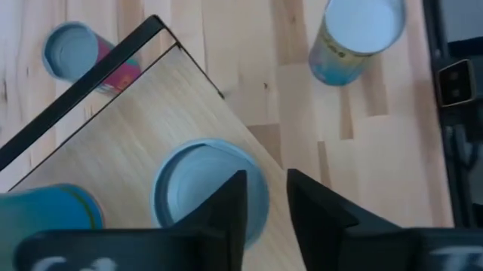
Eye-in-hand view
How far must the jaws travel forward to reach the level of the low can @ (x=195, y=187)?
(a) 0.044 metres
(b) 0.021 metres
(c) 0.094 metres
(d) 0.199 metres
(b)
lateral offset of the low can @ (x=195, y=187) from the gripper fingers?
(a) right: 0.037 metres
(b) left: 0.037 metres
(b)
